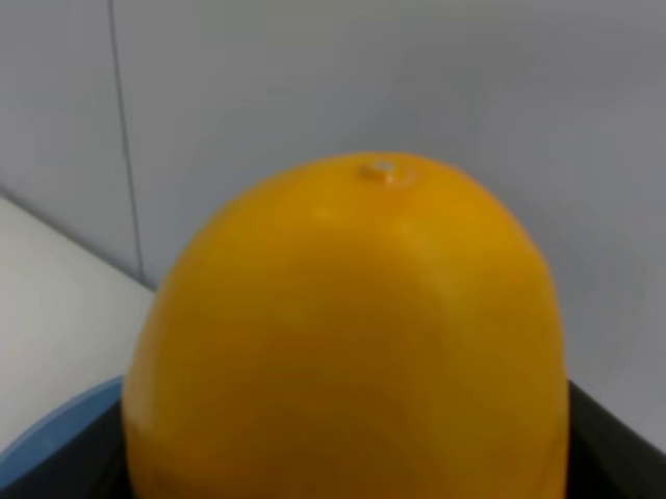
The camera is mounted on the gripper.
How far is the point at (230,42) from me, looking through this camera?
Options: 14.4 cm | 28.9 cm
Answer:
28.9 cm
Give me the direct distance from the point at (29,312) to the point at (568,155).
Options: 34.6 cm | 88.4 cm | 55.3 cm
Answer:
34.6 cm
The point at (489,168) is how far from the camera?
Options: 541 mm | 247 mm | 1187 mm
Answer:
247 mm
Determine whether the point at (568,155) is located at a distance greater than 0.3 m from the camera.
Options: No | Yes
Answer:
No
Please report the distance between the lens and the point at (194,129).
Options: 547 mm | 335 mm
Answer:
335 mm
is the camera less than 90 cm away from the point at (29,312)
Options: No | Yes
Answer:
Yes
